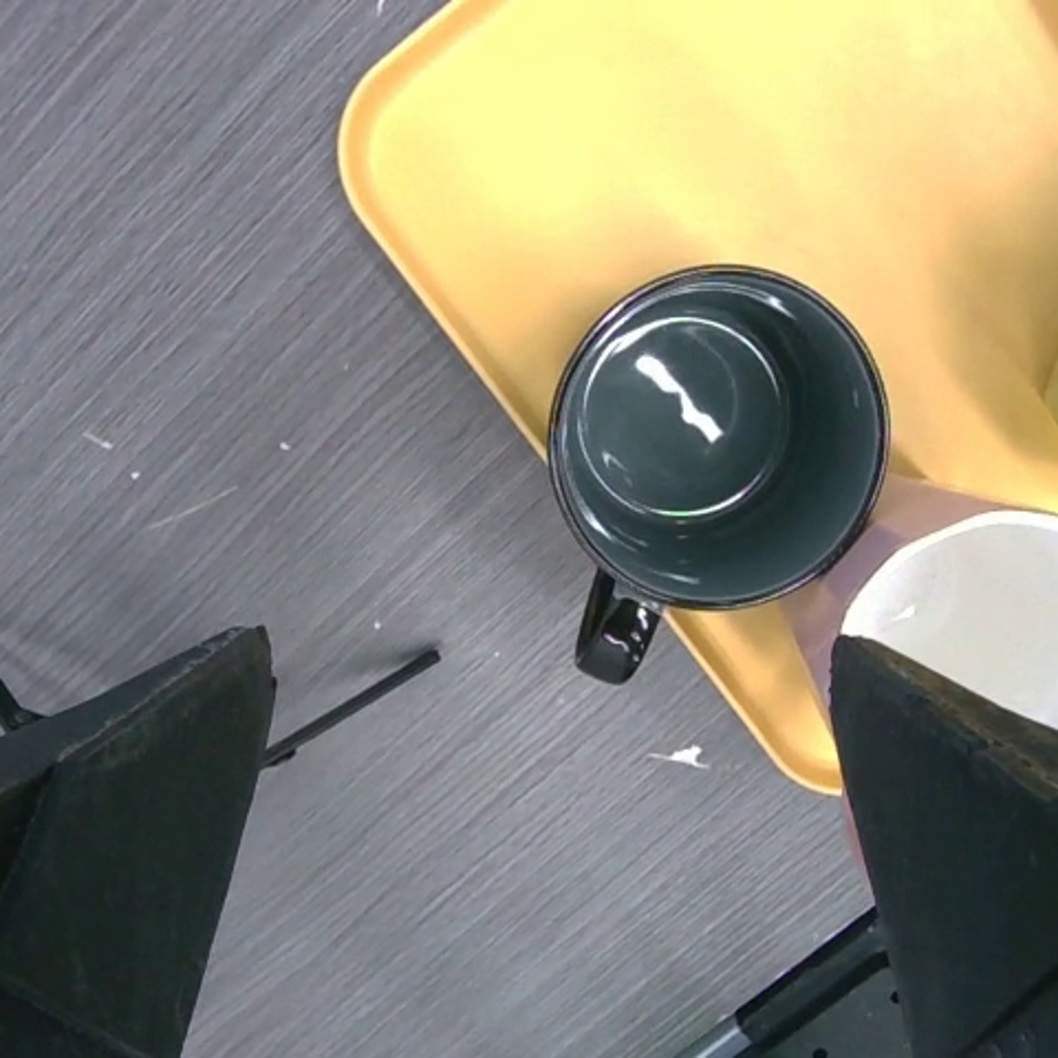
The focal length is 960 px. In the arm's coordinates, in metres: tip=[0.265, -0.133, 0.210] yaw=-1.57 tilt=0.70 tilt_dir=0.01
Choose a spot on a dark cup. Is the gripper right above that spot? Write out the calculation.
Dark cup: at (717, 413)
Going straight down, the gripper lands at: (559, 534)
Offset right in the picture ~ 0.052 m
Offset up in the picture ~ 0.029 m
Picture right, in the arm's axes = (cos(yaw), sin(yaw)) = (cos(-1.57), sin(-1.57)) = (0.001, -1.000)
Picture up, in the arm's axes = (-sin(yaw), cos(yaw)) = (1.000, 0.001)
Move = offset right * picture right + offset up * picture up = 0.052 * (0.001, -1.000) + 0.029 * (1.000, 0.001) = (0.029, -0.052) m
Target = tip + move = (0.265, -0.133) + (0.029, -0.052) = (0.294, -0.185) m
Distance to move = sqrt(0.029**2 + (-0.052)**2) = 0.060 m
Lined up (within 0.02 m)? 0.060 >= 0.02, so no
